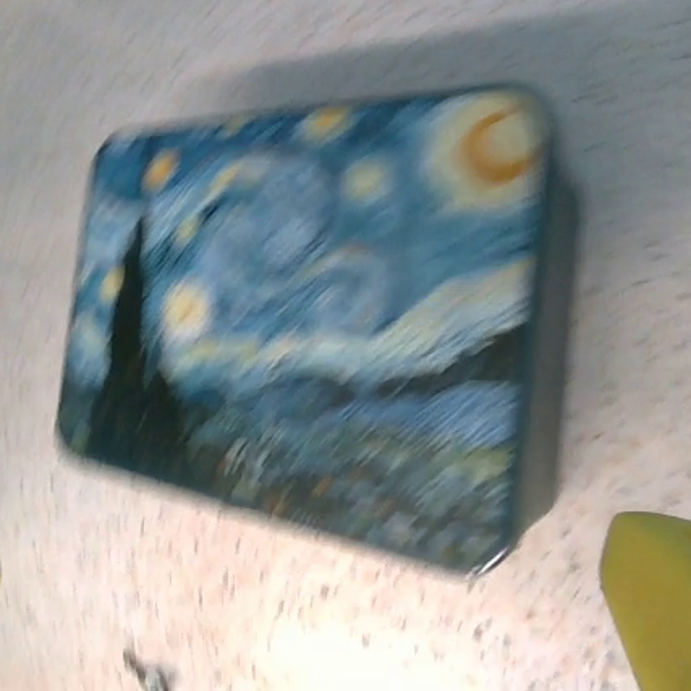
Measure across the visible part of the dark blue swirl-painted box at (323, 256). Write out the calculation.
Physical size ≈ 12.5 cm
Edge pixels: (301, 523), (336, 105)
Apparent size = √((336 - 301)² + (523 - 105)²) = 419 px
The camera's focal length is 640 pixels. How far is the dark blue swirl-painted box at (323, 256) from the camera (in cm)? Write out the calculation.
Depth = focal length × physical size / apparent size = 640 × 12.5 / 419 = 19.1 cm
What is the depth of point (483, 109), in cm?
16.8
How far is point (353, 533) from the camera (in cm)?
17.5
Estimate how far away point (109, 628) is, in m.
0.319
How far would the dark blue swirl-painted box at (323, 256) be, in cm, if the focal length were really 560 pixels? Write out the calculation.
Depth = focal length × physical size / apparent size = 560 × 12.5 / 419 = 16.7 cm
